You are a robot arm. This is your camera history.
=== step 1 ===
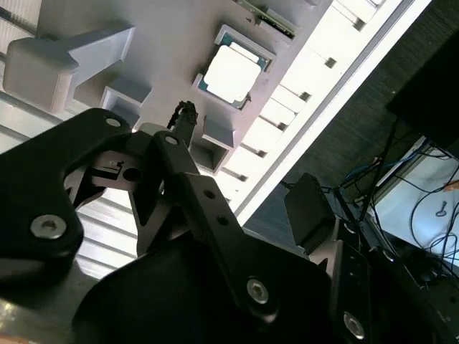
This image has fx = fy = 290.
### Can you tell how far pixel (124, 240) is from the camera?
approx. 40.2 cm

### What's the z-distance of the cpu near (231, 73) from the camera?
approx. 26.0 cm

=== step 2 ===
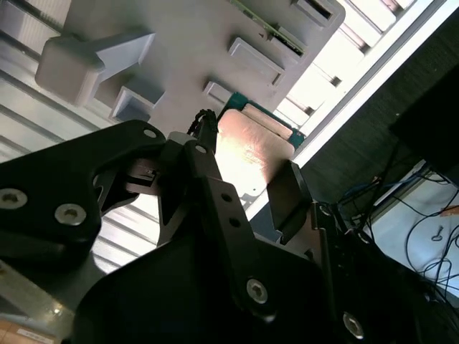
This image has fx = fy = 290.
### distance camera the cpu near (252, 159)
approx. 15.3 cm

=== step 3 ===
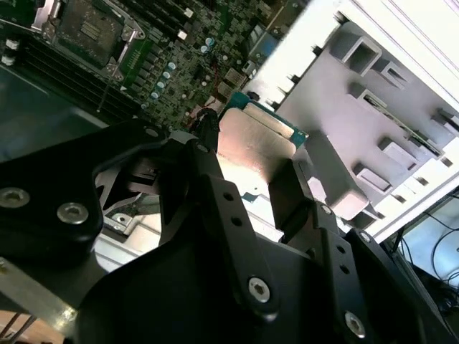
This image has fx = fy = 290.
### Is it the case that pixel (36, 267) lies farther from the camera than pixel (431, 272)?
no

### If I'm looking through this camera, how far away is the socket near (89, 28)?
approx. 30.4 cm

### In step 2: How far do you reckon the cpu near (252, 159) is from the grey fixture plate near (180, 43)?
approx. 17.8 cm

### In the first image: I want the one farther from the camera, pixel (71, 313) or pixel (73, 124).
pixel (73, 124)

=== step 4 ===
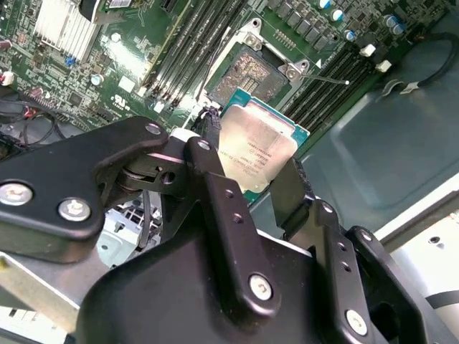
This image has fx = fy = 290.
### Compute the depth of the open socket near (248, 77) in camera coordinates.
approx. 26.3 cm

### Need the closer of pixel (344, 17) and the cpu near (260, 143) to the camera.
the cpu near (260, 143)

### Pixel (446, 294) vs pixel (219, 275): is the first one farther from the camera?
yes

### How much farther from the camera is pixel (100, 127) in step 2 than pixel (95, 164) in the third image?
24.5 cm

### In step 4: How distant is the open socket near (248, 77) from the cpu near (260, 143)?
approx. 13.3 cm

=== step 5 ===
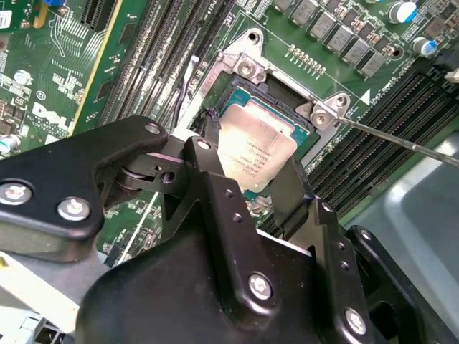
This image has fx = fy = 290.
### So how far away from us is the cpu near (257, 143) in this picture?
approx. 15.2 cm

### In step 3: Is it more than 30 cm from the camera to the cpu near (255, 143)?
no

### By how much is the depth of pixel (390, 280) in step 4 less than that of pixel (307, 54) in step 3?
23.3 cm

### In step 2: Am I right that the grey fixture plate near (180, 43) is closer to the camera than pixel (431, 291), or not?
yes

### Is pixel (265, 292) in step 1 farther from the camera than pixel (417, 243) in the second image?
no

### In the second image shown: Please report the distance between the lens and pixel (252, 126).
approx. 14.4 cm

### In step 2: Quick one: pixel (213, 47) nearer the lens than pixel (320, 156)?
yes

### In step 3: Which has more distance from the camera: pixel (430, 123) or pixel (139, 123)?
pixel (430, 123)

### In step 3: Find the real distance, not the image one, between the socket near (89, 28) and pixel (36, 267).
approx. 31.8 cm

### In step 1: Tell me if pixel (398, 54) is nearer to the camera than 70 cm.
no

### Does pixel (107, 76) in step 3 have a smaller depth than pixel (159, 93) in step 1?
no

